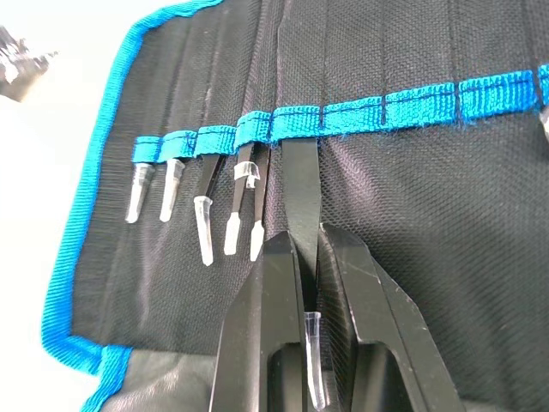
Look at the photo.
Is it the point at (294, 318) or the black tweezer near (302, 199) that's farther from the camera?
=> Probably the black tweezer near (302, 199).
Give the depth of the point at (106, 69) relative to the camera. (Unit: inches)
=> About 6.8 in from the camera.
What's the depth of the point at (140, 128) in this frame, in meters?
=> Roughly 0.168 m.
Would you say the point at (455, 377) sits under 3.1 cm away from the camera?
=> No.
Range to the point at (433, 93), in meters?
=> Estimated at 0.100 m.
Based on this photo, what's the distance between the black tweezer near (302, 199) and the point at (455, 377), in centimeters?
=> Roughly 5.9 cm in a straight line.
